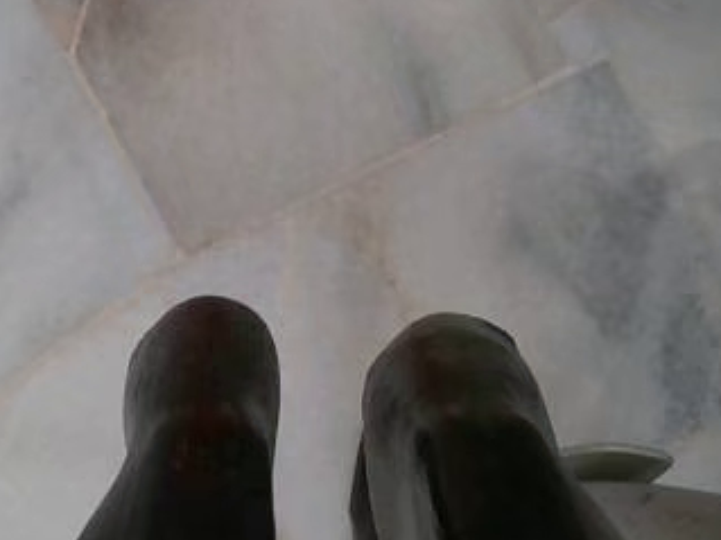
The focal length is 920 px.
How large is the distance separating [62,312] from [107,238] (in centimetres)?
6.2

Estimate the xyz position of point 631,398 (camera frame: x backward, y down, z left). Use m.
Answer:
(-0.678, 0.093, -0.191)

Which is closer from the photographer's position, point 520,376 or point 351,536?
point 520,376

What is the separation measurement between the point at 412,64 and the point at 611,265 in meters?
0.203

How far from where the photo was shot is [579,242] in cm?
68.6

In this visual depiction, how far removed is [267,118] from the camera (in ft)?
2.197

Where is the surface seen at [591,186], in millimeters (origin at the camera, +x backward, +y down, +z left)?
(-691, -59, -163)

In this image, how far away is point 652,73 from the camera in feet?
2.312

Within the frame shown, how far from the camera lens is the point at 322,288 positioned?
661 millimetres

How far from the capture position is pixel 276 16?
2.226 ft

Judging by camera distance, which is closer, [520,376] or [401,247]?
[520,376]

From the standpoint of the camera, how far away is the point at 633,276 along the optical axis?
68.8 centimetres

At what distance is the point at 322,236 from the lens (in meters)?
0.665

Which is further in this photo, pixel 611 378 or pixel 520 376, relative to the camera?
pixel 611 378

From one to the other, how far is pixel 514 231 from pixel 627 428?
0.529 ft

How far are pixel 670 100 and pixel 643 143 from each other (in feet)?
0.123

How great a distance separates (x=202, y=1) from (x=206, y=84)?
0.203ft

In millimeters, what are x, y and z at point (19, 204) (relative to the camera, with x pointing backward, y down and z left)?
(-644, -47, 245)

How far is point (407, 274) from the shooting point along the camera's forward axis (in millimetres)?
669

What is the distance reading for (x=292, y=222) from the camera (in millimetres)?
663

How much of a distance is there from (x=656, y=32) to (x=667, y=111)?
2.31 inches
